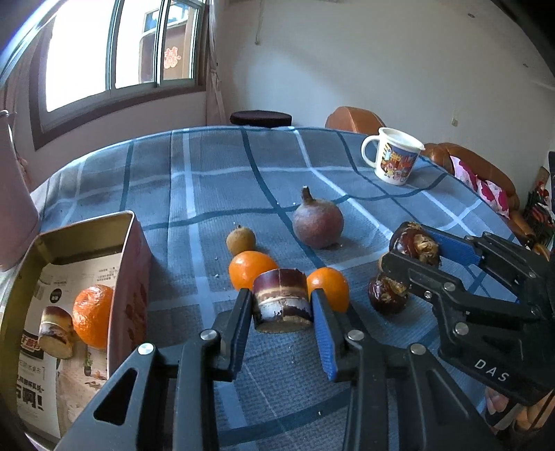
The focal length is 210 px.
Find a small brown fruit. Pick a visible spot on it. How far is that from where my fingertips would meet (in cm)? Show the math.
Where the fingertips would meet: at (278, 294), depth: about 13.1 cm
Small brown fruit: at (241, 239), depth: about 18.1 cm
Ahead = object depth - fingertip depth = 18.1 - 13.1 = 5.0 cm
Right of the fingertips: about -3.2 cm
Down from the fingertips: about -3.4 cm
Total distance = sqrt(ahead^2 + right^2 + down^2) = sqrt(5.0^2 + (-3.2)^2 + (-3.4)^2) = 6.8 cm
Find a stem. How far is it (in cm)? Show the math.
Pixel: (318, 222)
Edge pixels: (296, 209), (340, 237)
Apparent size = sqrt((340 - 296)^2 + (237 - 209)^2) = 52 px
Actual size: about 5.0 cm
Depth = focal length * actual size / apparent size = 210 * 5.0 / 52 = 20.2 cm
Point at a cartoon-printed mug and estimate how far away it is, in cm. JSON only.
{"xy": [394, 156], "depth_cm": 33.3}
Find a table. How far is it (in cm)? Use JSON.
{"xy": [215, 180], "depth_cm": 27.9}
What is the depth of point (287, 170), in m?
0.336
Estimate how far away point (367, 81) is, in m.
1.708
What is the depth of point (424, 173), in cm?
37.6
